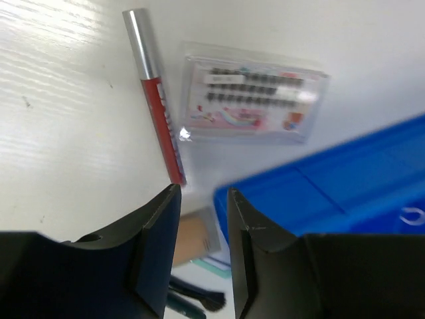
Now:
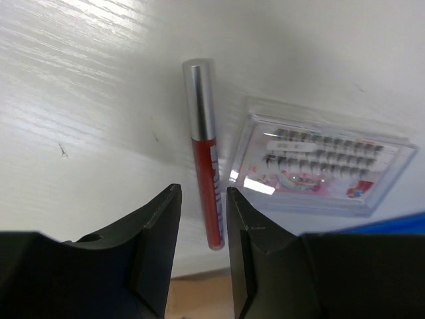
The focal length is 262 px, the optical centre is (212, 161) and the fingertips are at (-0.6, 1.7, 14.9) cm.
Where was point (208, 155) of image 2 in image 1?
[156, 92]
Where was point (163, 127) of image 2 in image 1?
[114, 74]
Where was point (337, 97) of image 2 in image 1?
[256, 36]
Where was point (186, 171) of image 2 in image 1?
[140, 112]
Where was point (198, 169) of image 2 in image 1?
[151, 108]
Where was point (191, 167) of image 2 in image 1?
[145, 108]
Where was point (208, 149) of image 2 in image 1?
[156, 87]
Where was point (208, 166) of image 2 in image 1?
[158, 103]
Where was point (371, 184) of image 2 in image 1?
[301, 115]
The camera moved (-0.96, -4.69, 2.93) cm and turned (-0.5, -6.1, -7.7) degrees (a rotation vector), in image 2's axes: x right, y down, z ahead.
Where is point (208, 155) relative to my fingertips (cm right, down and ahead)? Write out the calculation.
Match in image 1: (156, 92)
Lens distortion: small
With the camera's turn undone = (156, 92) rotated by (0.5, 6.1, 7.7) degrees = (194, 86)
Parallax in y = 86 − 155 = -69 px
Pixels from centre = 86 − 161 = -75 px
Depth = (focal length × move down − pixels from centre × move ahead) / parallax = (262 × (-4.69) − (-75) × 2.93) / (-69) = (-1228.78 − (-219.75)) / (-69) = -1009.03 / (-69) = 14.6 cm
Right of the camera = (x − centre x) × depth / focal length = (208 − 212) × 14.6 / 262 = -0.2 cm
Down from the camera = (y − centre y) × depth / focal length = (155 − 161) × 14.6 / 262 = -0.3 cm
Offset = (right, down, depth) − fingertips = (-0.2, -0.3, 14.6) − (-0.6, 1.7, 14.9) = (0.4, -2.0, -0.3) cm
Would the fingertips close on that exact spot? maybe
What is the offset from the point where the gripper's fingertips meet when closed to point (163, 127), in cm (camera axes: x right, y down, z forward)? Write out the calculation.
Match in image 1: (114, 74)
Lens distortion: small
With the camera's turn undone = (114, 74) rotated by (0.5, 6.1, 7.7) degrees = (157, 64)
Parallax in y = 64 − 127 = -63 px
Pixels from centre = 64 − 161 = -97 px
Depth = (focal length × move down − pixels from centre × move ahead) / parallax = (262 × (-4.69) − (-97) × 2.93) / (-63) = (-1228.78 − (-284.21)) / (-63) = -944.57 / (-63) = 15.0 cm
Right of the camera = (x − centre x) × depth / focal length = (163 − 212) × 15.0 / 262 = -2.8 cm
Down from the camera = (y − centre y) × depth / focal length = (127 − 161) × 15.0 / 262 = -1.9 cm
Offset = (right, down, depth) − fingertips = (-2.8, -1.9, 15.0) − (-0.6, 1.7, 14.9) = (-2.2, -3.6, 0.1) cm
Would the fingertips close on that exact spot? no
